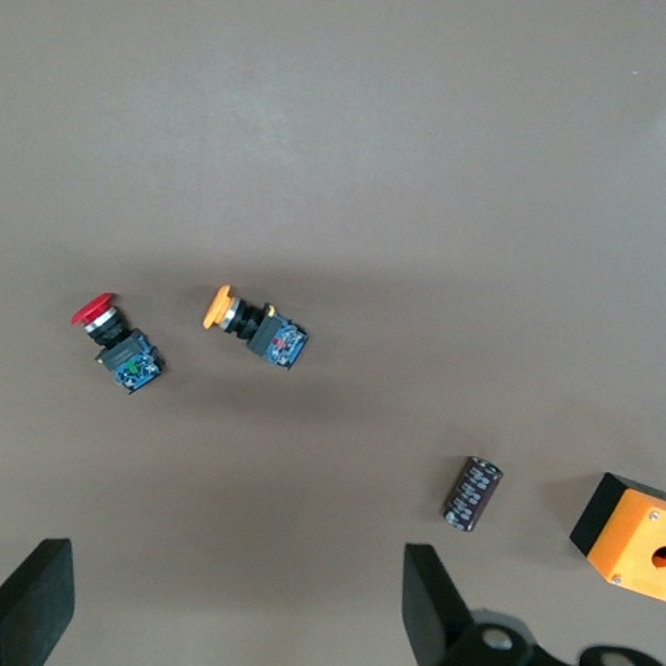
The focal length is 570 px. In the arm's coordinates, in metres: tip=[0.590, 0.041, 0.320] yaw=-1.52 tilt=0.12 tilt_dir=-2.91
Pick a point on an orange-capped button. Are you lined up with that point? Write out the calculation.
Orange-capped button: pixel (257, 328)
Going straight down, the gripper lands at: (255, 341)
Offset right in the picture ≈ 0.002 m
Offset up in the picture ≈ 0.011 m
Picture right, in the arm's axes = (cos(yaw), sin(yaw)) = (cos(-1.52), sin(-1.52)) = (0.051, -0.999)
Picture up, in the arm's axes = (-sin(yaw), cos(yaw)) = (0.999, 0.051)
Move = offset right × picture right + offset up × picture up = 0.002 × (0.051, -0.999) + 0.011 × (0.999, 0.051) = (0.011, -0.001) m
New position = tip + move = (0.590, 0.041) + (0.011, -0.001) = (0.601, 0.040) m
Distance to move = √(0.011² + (-0.001)²) = 0.011 m
Lined up (within 0.02 m)? 0.011 < 0.02, so yes
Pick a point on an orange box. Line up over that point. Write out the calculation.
Orange box: pixel (644, 535)
Going straight down, the gripper lands at: (255, 341)
Offset right in the picture ≈ 0.322 m
Offset up in the picture ≈ -0.163 m
Picture right, in the arm's axes = (cos(yaw), sin(yaw)) = (cos(-1.52), sin(-1.52)) = (0.051, -0.999)
Picture up, in the arm's axes = (-sin(yaw), cos(yaw)) = (0.999, 0.051)
Move = offset right × picture right + offset up × picture up = 0.322 × (0.051, -0.999) + (-0.163) × (0.999, 0.051) = (-0.146, -0.330) m
New position = tip + move = (0.590, 0.041) + (-0.146, -0.330) = (0.444, -0.289) m
Distance to move = √((-0.146)² + (-0.330)²) = 0.361 m
Lined up before the move (within 0.02 m)? 0.361 ≥ 0.02, so no
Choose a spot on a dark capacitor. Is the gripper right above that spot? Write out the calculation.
Dark capacitor: pixel (474, 493)
Going straight down, the gripper lands at: (255, 341)
Offset right in the picture ≈ 0.189 m
Offset up in the picture ≈ -0.140 m
Picture right, in the arm's axes = (cos(yaw), sin(yaw)) = (cos(-1.52), sin(-1.52)) = (0.051, -0.999)
Picture up, in the arm's axes = (-sin(yaw), cos(yaw)) = (0.999, 0.051)
Move = offset right × picture right + offset up × picture up = 0.189 × (0.051, -0.999) + (-0.140) × (0.999, 0.051) = (-0.130, -0.196) m
New position = tip + move = (0.590, 0.041) + (-0.130, -0.196) = (0.460, -0.155) m
Distance to move = √((-0.130)² + (-0.196)²) = 0.235 m
Lined up (within 0.02 m)? 0.235 ≥ 0.02, so no
